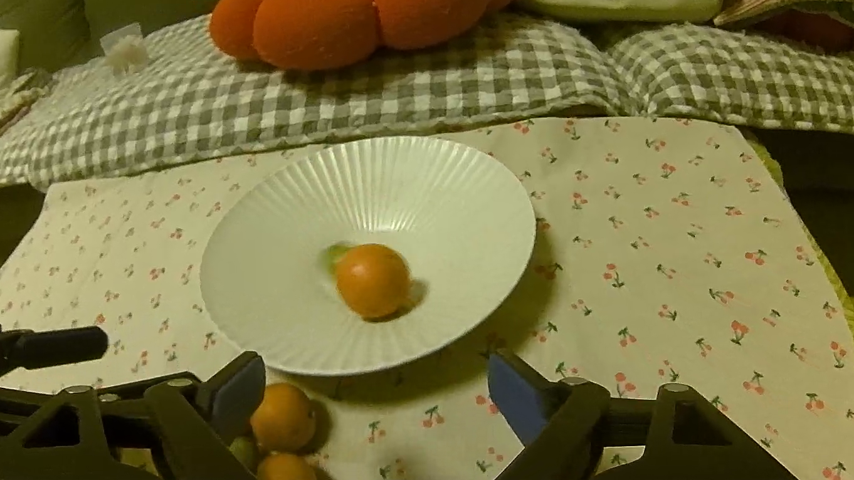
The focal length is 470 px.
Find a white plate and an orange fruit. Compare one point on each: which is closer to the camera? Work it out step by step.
White plate: pixel (444, 205), depth: about 31.9 cm
Orange fruit: pixel (371, 272), depth: about 25.9 cm
Depths: 25.9 < 31.9
Closer to the camera: orange fruit
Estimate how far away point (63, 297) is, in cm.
36.0
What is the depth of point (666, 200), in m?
0.300
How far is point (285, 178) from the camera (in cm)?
35.5
